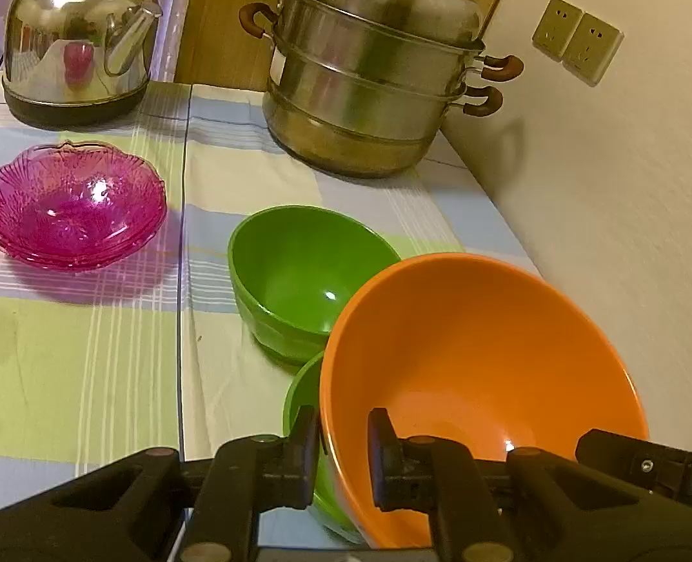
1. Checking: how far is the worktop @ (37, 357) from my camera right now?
318mm
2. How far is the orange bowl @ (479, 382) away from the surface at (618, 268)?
392mm
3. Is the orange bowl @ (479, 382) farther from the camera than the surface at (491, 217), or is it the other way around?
the surface at (491, 217)
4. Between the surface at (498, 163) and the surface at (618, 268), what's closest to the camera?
the surface at (618, 268)
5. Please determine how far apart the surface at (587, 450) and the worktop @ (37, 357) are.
370mm
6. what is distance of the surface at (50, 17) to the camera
440mm
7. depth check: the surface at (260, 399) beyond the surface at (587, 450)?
yes
